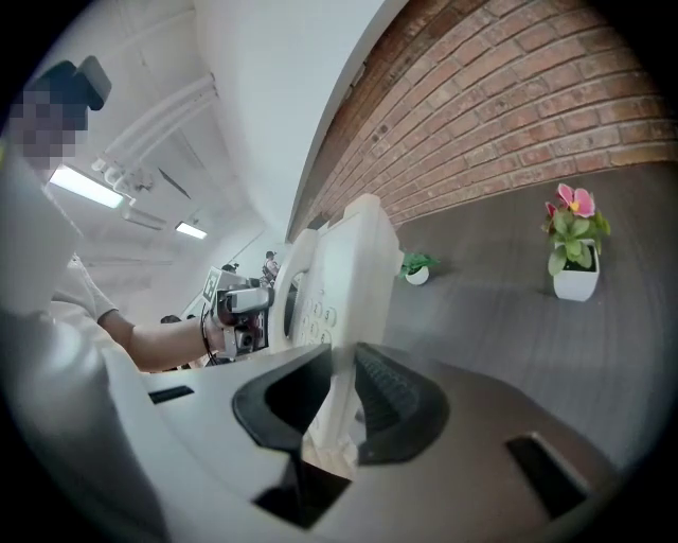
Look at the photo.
Query: Guess how far the point at <242, 171> is from the lens.
A: 58.3 cm
B: 391.0 cm
C: 110.0 cm
D: 207.4 cm
Result: D
Query: The point at <201, 239> and the point at <359, 151>: which of them is farther from the lens?
A: the point at <359, 151>
B: the point at <201, 239>
Result: B
Query: Between the point at <455, 270> and the point at <194, 269>, which is nearer the lens?
A: the point at <455, 270>
B: the point at <194, 269>
Result: A
Query: What is the distance between the point at <194, 269> and the point at <201, 239>, measured point to point?
A: 29.9 cm
B: 53.4 cm
C: 170.6 cm
D: 95.5 cm
Result: D
Query: What's the z-distance of the point at <424, 249> from the camera?
A: 109.5 cm
B: 479.2 cm
C: 229.0 cm
D: 52.3 cm
Result: D
Query: Length of the straight line joining the point at <242, 171> and the point at <424, 249>?
A: 286.8 cm
B: 163.8 cm
Result: A
Query: I want to know how far the point at <468, 245> is from the camera.
A: 37.1 cm
B: 65.1 cm
Result: A
Query: For the log: distance between the point at <468, 245> and the point at <359, 151>?
A: 109.4 cm
B: 70.6 cm
C: 45.6 cm
D: 29.4 cm
Result: B
